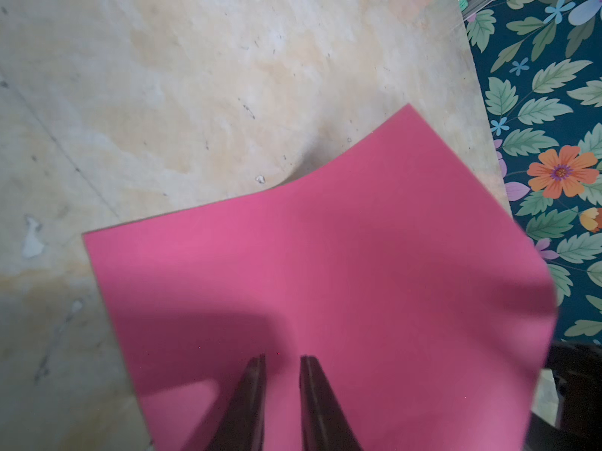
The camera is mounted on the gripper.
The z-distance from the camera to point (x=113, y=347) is 70 millimetres.
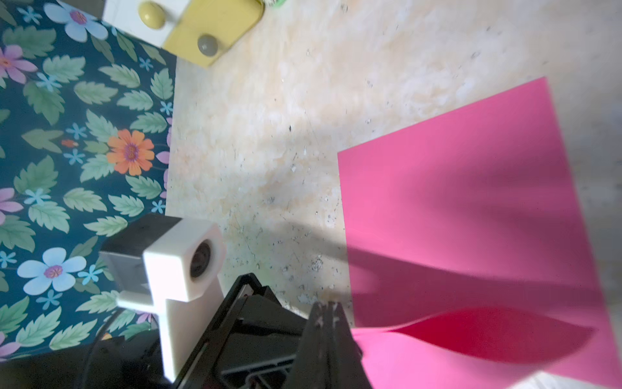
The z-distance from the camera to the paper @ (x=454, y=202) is 143 millimetres.
